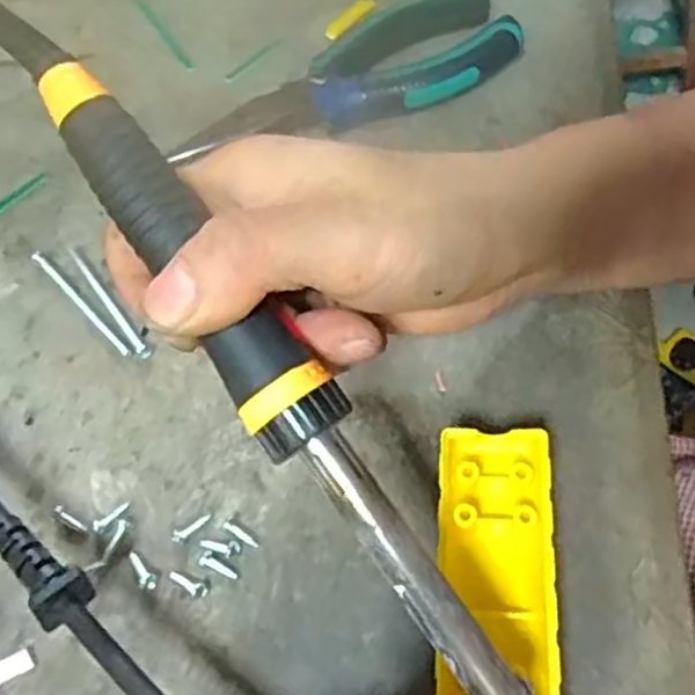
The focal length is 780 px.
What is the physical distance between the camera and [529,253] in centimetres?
21.7

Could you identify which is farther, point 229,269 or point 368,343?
point 368,343

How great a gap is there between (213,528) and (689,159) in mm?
191

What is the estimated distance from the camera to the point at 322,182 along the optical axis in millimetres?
199

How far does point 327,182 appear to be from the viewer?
19.9 centimetres

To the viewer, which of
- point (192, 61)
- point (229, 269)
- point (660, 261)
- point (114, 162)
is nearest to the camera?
point (229, 269)

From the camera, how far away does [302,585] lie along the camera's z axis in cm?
25.0

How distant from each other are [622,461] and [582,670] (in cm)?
6.7

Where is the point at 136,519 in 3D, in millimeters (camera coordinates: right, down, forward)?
(-71, 58, 268)

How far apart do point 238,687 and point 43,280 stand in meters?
0.175

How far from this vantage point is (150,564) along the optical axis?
260 mm

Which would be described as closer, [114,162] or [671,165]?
[114,162]

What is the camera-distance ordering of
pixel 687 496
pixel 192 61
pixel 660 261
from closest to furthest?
pixel 660 261 → pixel 192 61 → pixel 687 496

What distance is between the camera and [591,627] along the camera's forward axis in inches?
9.13

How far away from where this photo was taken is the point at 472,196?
0.676 ft

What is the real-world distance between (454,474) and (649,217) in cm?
9.9

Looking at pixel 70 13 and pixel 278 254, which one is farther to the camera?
pixel 70 13

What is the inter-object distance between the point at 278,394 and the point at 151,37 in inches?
10.23

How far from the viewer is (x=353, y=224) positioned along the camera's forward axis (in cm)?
18.8

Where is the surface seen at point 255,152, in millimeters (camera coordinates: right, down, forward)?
(-24, -52, 208)

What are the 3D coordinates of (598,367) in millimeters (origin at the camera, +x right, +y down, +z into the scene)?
(88, 7, 269)

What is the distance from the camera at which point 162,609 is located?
0.254 m

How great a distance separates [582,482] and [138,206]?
161 mm
